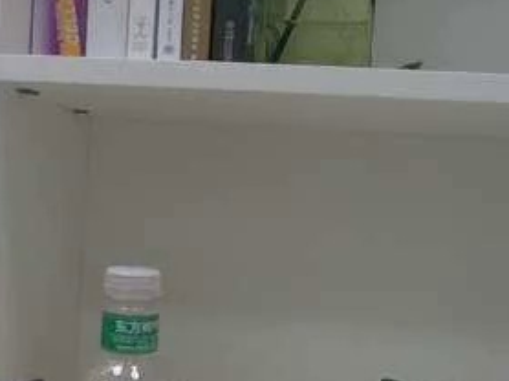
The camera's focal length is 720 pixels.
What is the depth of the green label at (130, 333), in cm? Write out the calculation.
Actual size ~ 3.8 cm
Edge pixels: (101, 332), (156, 334)
Apparent size = sqrt((156 - 101)**2 + (334 - 332)**2) = 55 px
Depth = focal length * actual size / apparent size = 720 * 3.8 / 55 = 49.7 cm
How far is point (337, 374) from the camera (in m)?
0.70
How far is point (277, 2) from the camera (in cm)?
56.5
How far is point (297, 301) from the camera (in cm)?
70.0
